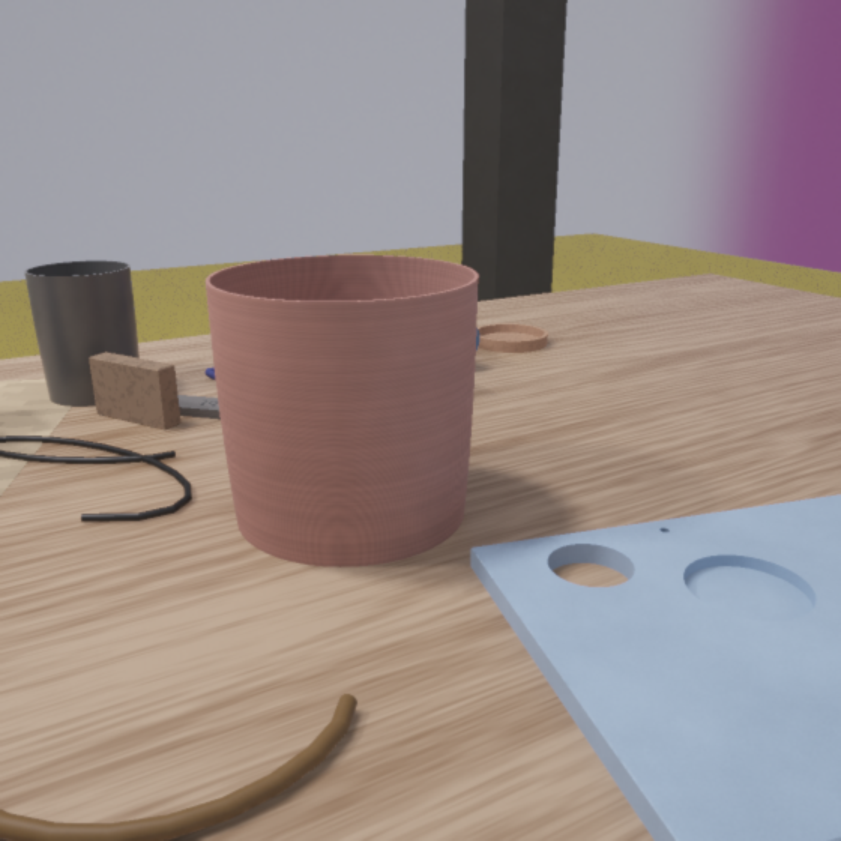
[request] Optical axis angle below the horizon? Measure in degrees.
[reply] 20
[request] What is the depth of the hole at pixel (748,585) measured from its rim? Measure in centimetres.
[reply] 0.5
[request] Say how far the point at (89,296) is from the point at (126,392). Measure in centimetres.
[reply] 6.8
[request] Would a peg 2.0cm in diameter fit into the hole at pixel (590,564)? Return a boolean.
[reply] True
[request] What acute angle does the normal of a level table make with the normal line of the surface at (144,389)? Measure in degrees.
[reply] 90
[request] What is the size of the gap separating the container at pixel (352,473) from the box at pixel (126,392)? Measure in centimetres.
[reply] 10.6
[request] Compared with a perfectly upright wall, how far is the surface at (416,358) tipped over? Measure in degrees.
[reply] 1
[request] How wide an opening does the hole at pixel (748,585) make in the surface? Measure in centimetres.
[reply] 4.7
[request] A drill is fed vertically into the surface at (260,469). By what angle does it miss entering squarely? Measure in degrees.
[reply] 87
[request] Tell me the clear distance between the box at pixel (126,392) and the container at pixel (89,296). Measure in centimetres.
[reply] 1.0
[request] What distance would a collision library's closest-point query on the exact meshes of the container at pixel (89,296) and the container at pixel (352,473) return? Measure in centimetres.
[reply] 17.4
